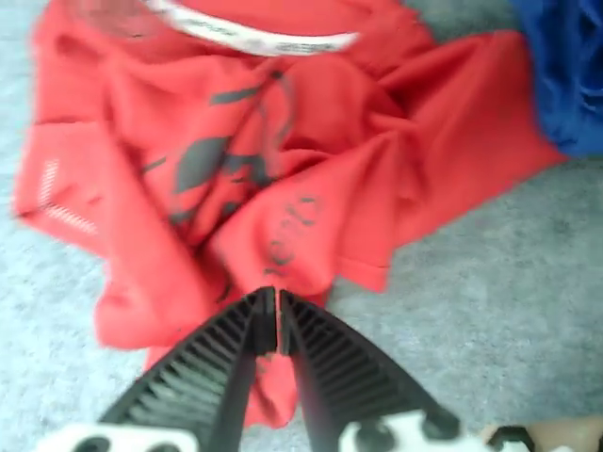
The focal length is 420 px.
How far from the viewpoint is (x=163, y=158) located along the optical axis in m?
0.184

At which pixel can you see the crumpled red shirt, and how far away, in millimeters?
(236,169), 191 millimeters

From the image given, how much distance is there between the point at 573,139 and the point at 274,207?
123mm

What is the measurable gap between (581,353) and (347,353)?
0.178 m

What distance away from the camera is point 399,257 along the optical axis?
21.6cm

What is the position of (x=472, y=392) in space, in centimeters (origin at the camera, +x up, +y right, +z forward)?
(-8.7, 9.1, 22.5)

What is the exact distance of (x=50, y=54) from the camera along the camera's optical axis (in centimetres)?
19.2

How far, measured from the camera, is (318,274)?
19.5 centimetres

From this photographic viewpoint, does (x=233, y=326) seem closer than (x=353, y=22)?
Yes

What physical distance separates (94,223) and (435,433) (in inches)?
8.17

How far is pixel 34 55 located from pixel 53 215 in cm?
8.2

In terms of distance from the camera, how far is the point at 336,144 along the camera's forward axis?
0.617ft

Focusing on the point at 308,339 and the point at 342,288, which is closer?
the point at 308,339

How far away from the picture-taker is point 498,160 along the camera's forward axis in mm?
176

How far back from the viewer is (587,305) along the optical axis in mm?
209

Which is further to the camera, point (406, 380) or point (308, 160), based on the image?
point (308, 160)

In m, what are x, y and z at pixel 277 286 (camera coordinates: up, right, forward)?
(-0.026, -0.010, 0.188)

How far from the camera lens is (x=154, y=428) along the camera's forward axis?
76 mm
